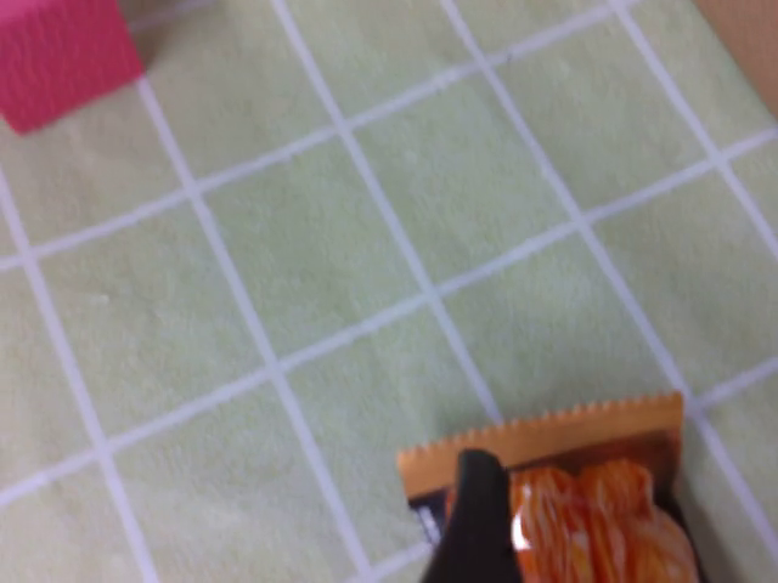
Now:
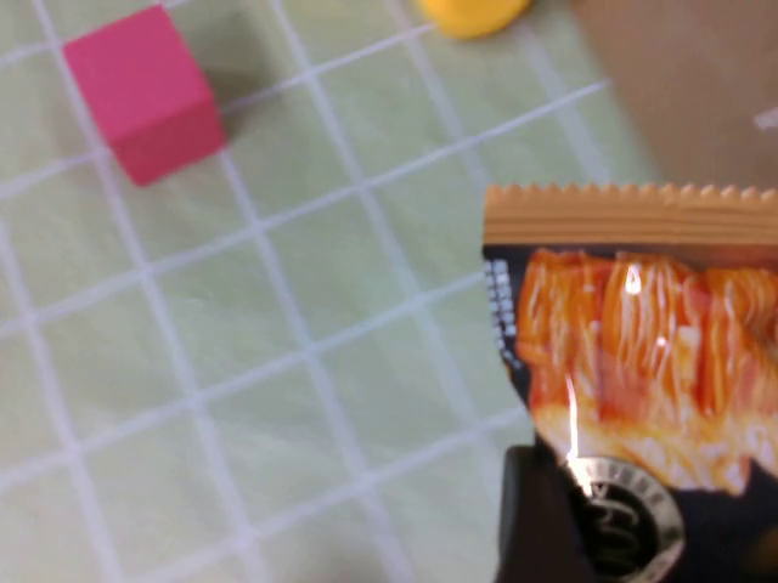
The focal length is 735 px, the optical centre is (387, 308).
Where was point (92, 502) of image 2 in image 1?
out of view
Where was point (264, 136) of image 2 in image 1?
[200, 60]
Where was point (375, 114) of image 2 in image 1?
[358, 25]
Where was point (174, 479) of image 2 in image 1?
[73, 570]
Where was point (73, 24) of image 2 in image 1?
out of view
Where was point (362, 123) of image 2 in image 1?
[341, 37]
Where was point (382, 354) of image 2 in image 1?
[381, 367]
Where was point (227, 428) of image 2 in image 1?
[153, 489]
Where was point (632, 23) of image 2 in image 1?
out of view
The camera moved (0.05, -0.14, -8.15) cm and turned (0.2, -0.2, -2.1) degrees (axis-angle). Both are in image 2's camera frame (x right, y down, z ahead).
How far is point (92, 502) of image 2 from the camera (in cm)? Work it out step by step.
Same point in image 1: out of view, so can't triangulate
Depth by eye ≈ 23.7 cm
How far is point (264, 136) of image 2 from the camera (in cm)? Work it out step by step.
Same point in image 1: (200, 60)
Lens distortion: small
Corrected for the turn = (200, 60) rotated by (-0.2, 0.2, 2.1) degrees = (212, 56)
Parallax in y = 56 - 136 = -80 px
Pixels from centre = 56 - 308 = -252 px
Depth = (focal length × move down - pixels from centre × move ahead) / parallax = (735 × (-0.14) - (-252) × (-8.15)) / (-80) = (-102.9 - 2053.8) / (-80) = -2156.7 / (-80) = 27.0 cm
